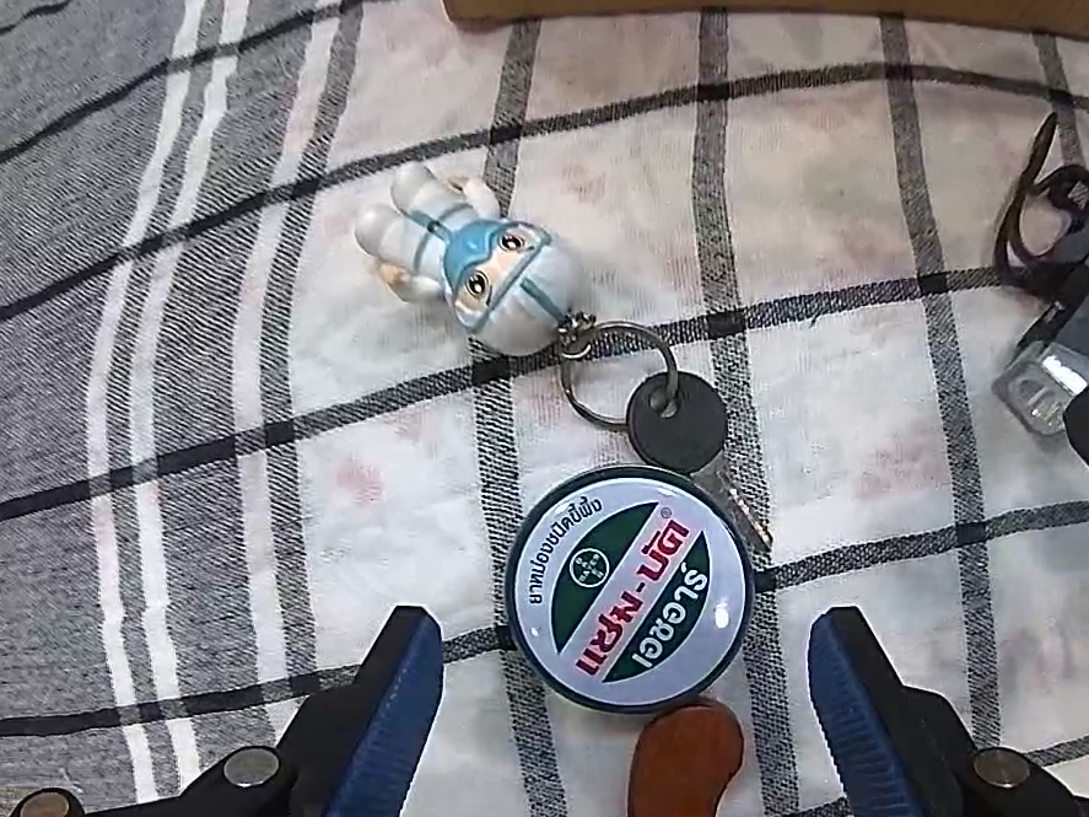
To fit around the round green-rimmed white tin, the fingers should spread 5 cm.
The range from the camera to the round green-rimmed white tin is 14 cm.
